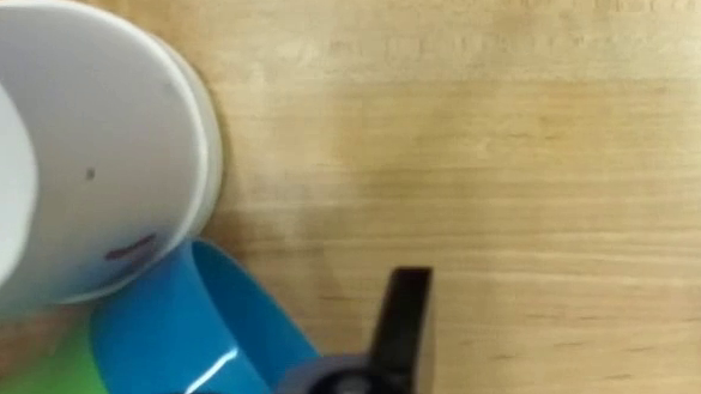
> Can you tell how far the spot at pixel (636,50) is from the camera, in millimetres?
263 millimetres
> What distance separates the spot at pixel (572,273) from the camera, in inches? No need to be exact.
11 inches
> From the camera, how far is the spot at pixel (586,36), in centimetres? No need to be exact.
26 centimetres
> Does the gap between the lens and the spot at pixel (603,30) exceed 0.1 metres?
Yep
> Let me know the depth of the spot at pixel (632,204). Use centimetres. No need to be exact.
27 centimetres
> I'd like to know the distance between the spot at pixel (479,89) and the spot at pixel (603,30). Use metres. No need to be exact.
0.04 metres
